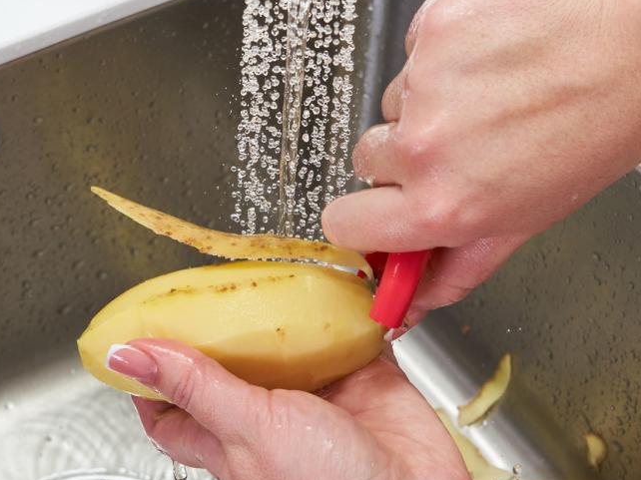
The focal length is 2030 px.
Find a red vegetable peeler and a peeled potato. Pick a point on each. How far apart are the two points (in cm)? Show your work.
Red vegetable peeler: pixel (415, 262), depth ≈ 66.3 cm
Peeled potato: pixel (247, 322), depth ≈ 67.0 cm
Gap across the image ≈ 5.8 cm
Depth gap = 67.0 − 66.3 = 0.7 cm
Straight-line distance = √(gap across the image² + depth gap²) = √(5.8² + 0.7²) = 5.8 cm
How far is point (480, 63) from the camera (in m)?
0.614
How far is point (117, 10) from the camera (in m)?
0.764
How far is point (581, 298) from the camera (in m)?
0.782
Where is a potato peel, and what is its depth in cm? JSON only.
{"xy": [235, 241], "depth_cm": 68.8}
